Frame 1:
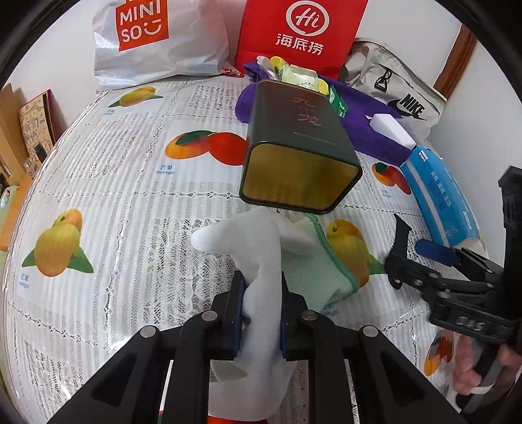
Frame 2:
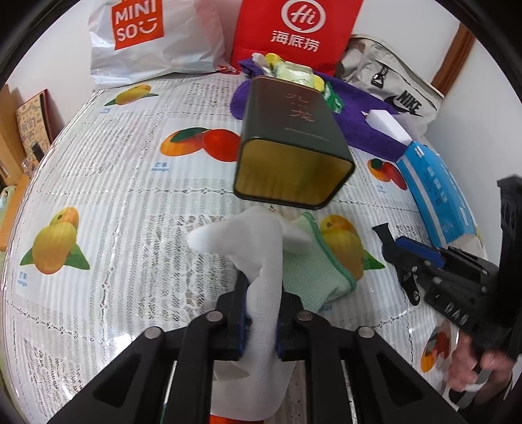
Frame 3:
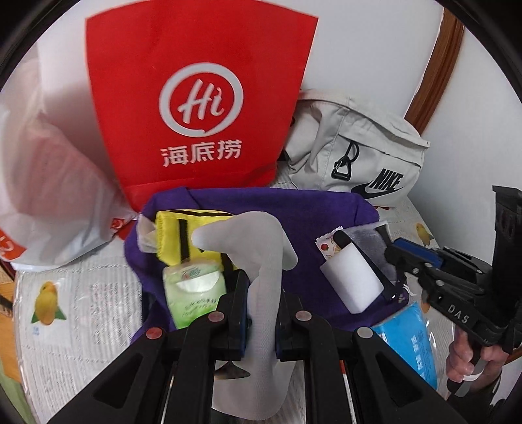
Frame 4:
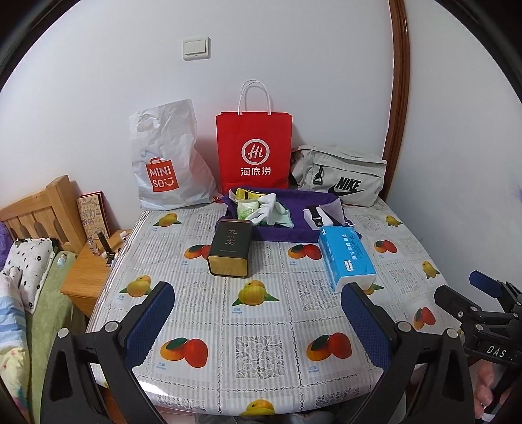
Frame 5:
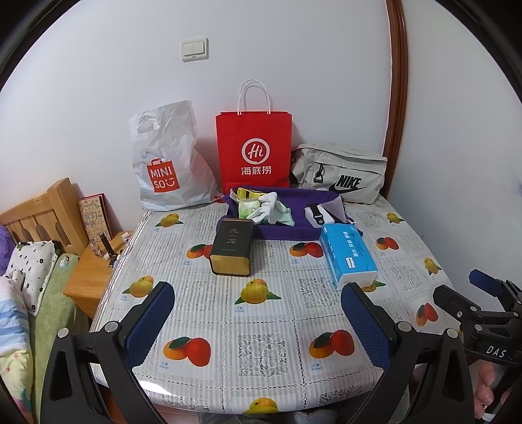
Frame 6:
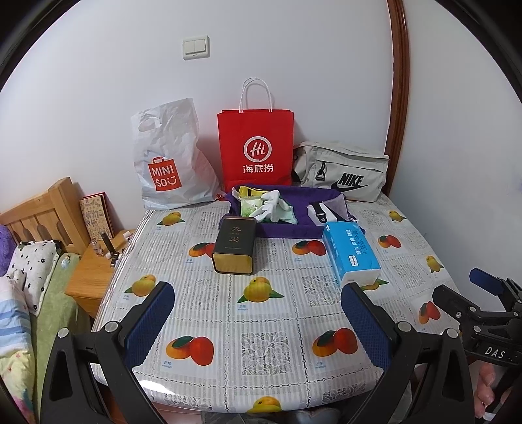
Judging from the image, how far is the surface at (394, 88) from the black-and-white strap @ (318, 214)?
0.699 m.
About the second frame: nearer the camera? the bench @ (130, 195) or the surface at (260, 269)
The surface at (260, 269).
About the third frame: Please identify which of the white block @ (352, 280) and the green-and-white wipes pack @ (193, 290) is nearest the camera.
The green-and-white wipes pack.
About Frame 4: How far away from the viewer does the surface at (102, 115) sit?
0.498 m.
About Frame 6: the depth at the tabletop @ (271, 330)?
0.311 m.
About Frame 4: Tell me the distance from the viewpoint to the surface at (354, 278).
0.349 m.
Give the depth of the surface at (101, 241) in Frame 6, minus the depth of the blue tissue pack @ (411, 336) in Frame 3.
0.484 m.
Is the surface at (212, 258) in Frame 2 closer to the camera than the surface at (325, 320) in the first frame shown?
No.
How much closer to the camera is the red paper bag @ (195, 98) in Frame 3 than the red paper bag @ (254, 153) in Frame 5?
0.428 m.
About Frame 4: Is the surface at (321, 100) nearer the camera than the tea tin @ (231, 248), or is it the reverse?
The tea tin @ (231, 248).
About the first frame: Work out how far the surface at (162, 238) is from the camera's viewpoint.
0.129 m.
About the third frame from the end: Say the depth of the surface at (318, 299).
0.363 m.
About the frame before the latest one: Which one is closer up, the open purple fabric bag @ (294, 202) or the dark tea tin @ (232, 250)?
The dark tea tin.
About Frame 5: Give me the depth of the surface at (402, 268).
0.411 m.
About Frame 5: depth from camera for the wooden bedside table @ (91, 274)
0.576 m.
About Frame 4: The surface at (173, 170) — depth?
0.492 m.
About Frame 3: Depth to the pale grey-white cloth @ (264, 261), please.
0.102 m.
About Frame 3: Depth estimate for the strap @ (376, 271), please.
0.239 m.
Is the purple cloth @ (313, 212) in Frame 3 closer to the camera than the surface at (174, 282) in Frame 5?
Yes.
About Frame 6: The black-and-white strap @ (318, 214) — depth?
0.520 m.
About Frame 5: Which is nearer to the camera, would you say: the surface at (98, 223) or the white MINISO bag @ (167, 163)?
The white MINISO bag @ (167, 163).
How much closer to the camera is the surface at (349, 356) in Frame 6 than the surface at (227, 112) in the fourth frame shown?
0.331 m.
